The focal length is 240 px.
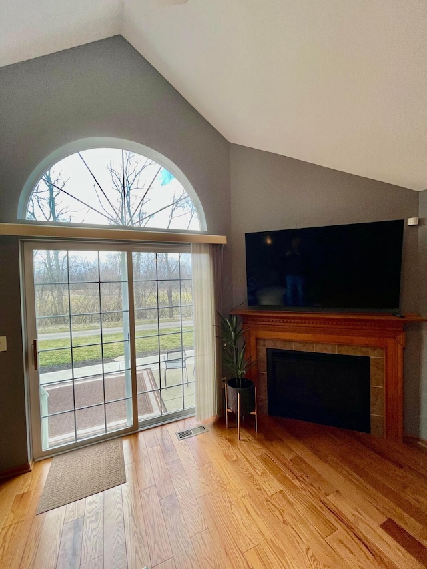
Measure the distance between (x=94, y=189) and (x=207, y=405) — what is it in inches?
104

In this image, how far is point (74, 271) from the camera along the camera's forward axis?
2.34m

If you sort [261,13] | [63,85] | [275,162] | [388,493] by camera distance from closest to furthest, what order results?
[261,13] < [388,493] < [63,85] < [275,162]

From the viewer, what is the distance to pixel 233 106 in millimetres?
2307

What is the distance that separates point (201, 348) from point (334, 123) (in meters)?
2.40

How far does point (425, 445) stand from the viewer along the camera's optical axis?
2270 mm

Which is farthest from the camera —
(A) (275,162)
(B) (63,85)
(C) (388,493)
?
(A) (275,162)

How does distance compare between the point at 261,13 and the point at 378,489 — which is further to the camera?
the point at 378,489

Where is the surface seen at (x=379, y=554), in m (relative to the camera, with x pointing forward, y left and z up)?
(1.39, -0.95, -1.55)

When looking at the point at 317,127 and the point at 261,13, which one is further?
the point at 317,127

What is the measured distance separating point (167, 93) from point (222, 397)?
3498 mm

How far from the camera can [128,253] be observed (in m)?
2.49

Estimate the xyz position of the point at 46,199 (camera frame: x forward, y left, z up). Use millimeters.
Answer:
(2256, 1558, 796)

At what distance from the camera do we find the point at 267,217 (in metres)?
2.85

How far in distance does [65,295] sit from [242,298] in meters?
1.90

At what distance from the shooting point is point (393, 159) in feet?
6.46

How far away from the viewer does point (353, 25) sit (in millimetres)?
1250

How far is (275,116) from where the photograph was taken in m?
2.12

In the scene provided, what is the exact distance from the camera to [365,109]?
1637 mm

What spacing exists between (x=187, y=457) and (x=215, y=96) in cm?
341

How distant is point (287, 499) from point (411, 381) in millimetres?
1634

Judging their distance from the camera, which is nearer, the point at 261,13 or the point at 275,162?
the point at 261,13

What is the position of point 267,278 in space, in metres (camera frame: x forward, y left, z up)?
(2.69, -0.61, 0.07)
